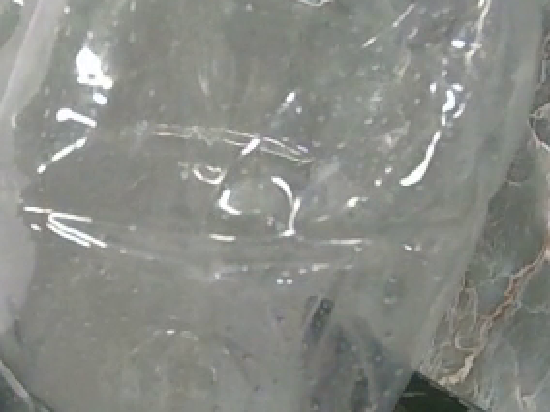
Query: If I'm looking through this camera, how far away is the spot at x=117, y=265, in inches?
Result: 4.4
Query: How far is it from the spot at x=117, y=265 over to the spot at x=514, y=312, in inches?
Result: 6.0
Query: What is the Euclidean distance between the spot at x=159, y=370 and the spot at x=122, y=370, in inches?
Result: 0.2
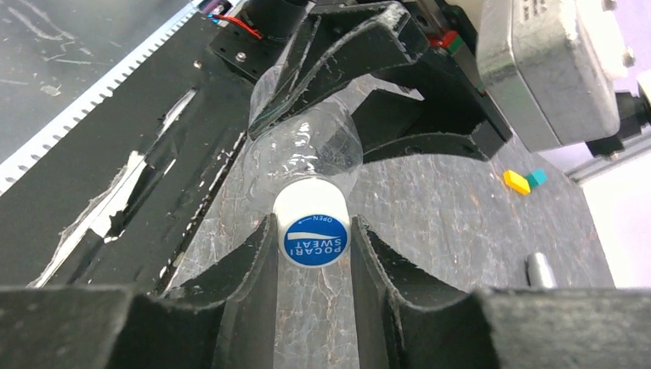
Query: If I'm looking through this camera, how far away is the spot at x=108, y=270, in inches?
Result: 9.7
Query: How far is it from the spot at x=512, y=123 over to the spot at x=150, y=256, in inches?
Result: 9.9
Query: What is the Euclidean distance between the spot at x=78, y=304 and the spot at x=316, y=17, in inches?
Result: 7.4
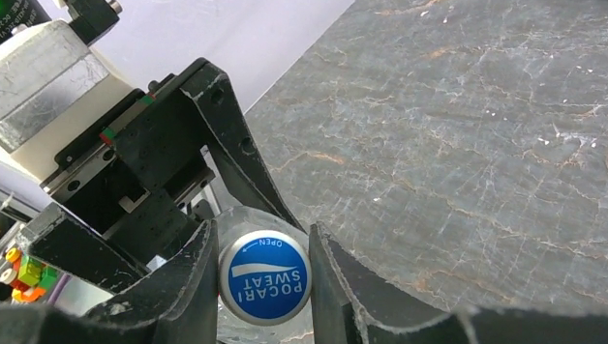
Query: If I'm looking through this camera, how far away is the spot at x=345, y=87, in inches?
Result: 22.7
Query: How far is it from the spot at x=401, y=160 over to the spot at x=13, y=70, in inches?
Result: 14.2
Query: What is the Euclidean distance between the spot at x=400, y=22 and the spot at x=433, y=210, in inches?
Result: 12.6
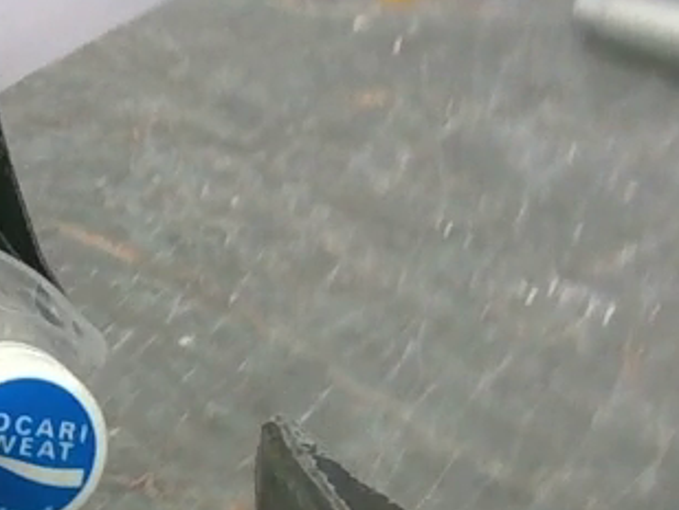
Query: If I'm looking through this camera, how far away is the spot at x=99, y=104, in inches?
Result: 25.5
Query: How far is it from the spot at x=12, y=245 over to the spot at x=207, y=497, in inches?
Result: 6.5
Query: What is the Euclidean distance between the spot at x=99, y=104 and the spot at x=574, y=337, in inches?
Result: 15.1
